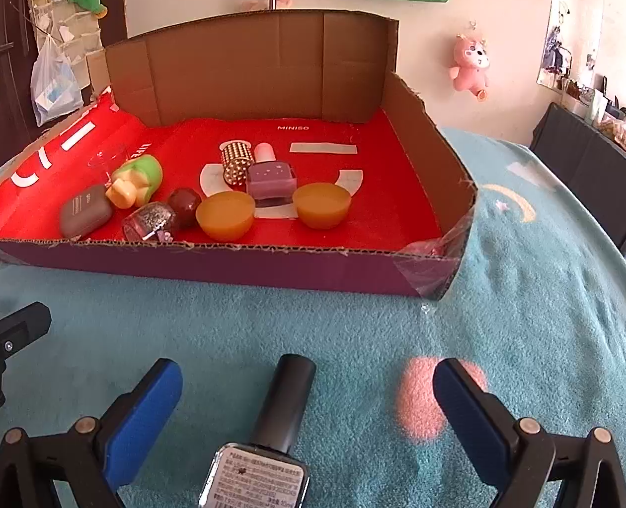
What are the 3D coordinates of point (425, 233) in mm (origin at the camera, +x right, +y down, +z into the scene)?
(63, -12, 163)

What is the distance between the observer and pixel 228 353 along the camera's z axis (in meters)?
0.134

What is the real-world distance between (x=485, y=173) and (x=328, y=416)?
0.297 m

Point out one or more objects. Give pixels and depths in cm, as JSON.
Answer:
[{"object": "dark nail polish bottle", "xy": [264, 455], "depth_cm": 8.5}, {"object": "studded gold cylinder", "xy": [235, 159], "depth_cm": 22.3}, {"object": "purple polish bottle", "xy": [270, 177], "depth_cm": 20.4}, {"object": "red-lined cardboard box", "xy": [216, 262], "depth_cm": 13.9}]

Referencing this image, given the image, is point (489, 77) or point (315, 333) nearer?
point (315, 333)

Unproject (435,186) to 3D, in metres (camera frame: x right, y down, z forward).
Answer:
(0.068, -0.039, 0.158)

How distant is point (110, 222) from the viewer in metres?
0.197

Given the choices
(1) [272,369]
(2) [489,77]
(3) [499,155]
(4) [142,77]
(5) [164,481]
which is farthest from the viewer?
(2) [489,77]

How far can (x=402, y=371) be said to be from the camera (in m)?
0.129

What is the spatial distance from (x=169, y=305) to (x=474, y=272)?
0.610ft

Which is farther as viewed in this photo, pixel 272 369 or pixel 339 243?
pixel 339 243

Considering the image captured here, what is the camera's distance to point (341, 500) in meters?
0.087

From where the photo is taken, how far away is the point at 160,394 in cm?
8.4

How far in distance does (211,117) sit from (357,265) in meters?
0.309

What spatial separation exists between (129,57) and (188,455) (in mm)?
418

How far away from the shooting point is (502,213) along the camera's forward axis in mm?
232

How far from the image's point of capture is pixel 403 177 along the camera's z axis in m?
0.211

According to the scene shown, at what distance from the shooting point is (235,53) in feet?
0.933
